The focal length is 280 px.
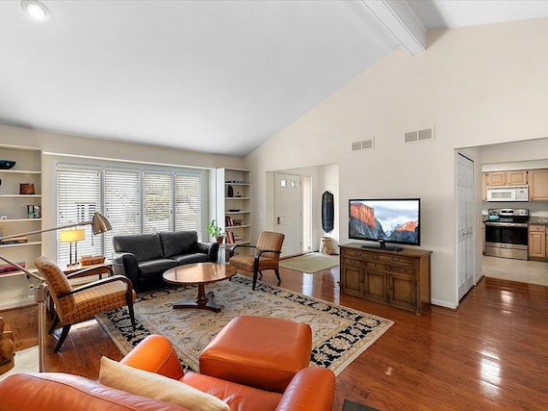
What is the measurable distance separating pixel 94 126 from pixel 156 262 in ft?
7.72

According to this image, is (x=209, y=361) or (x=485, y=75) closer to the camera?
(x=209, y=361)

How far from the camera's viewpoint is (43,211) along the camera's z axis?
4148 mm

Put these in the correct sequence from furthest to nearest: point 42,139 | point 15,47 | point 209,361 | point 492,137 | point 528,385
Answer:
1. point 42,139
2. point 492,137
3. point 15,47
4. point 528,385
5. point 209,361

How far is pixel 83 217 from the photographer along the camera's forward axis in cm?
466

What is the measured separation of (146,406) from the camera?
2.39ft

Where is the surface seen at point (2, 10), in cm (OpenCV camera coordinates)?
(-239, -172, 236)

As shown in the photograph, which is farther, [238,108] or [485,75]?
[238,108]

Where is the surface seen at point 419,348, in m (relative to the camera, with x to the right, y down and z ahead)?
(1.40, 1.39, 2.78)

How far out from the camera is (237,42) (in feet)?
11.0

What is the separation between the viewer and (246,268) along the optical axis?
4640 millimetres

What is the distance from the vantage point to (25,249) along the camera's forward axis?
4049mm

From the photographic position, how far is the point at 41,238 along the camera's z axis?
13.4 ft

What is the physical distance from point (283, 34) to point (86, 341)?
411 cm

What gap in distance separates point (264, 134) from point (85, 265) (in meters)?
4.00

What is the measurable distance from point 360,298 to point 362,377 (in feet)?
6.15

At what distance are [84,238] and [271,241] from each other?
299cm

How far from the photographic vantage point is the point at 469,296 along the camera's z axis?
4.23 metres

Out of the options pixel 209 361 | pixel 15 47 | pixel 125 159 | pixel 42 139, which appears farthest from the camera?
pixel 125 159

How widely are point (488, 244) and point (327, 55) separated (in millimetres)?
6244

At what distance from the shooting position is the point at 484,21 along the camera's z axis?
343 centimetres

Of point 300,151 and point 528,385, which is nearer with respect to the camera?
point 528,385

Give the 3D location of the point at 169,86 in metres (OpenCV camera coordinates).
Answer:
(-1.44, -1.63, 3.77)
